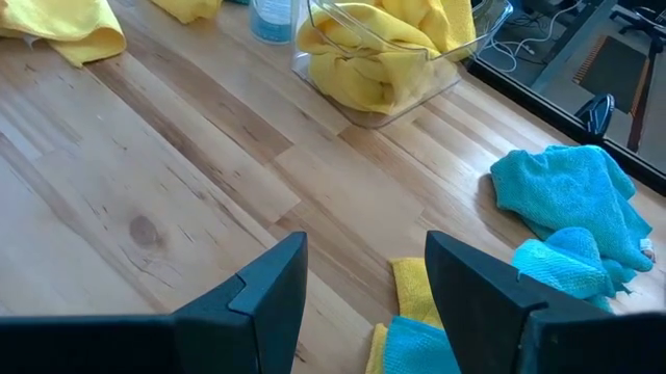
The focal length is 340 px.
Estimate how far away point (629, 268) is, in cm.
32.5
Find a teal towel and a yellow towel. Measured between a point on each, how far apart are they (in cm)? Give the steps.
Teal towel: at (565, 186), depth ≈ 35.0 cm
Yellow towel: at (75, 24), depth ≈ 34.0 cm
Gap in the image plane ≈ 53.2 cm
Depth gap = 35.0 - 34.0 = 1.0 cm
Distance = √(gap in the image plane² + depth gap²) = √(53.2² + 1.0²) = 53.2 cm
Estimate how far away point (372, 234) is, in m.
0.297
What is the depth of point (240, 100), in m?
0.355
